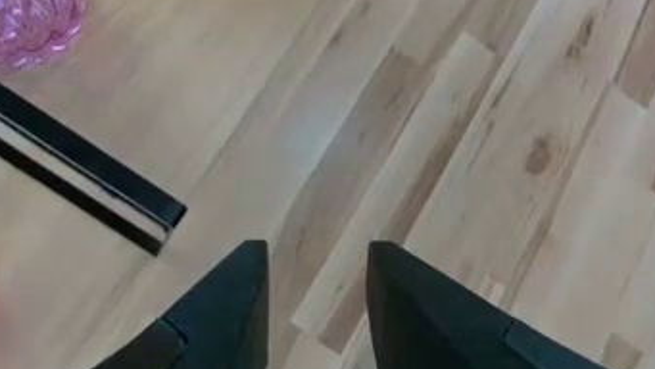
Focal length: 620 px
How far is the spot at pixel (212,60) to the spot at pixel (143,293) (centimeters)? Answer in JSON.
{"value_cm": 18.9}
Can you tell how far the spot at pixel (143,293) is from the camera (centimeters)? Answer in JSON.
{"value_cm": 42.1}
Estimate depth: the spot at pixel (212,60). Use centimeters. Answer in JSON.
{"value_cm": 31.2}
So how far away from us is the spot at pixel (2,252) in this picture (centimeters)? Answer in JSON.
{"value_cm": 39.9}
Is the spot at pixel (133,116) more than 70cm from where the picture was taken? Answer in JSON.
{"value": false}
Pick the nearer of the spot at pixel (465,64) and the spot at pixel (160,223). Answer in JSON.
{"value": "spot at pixel (160,223)"}
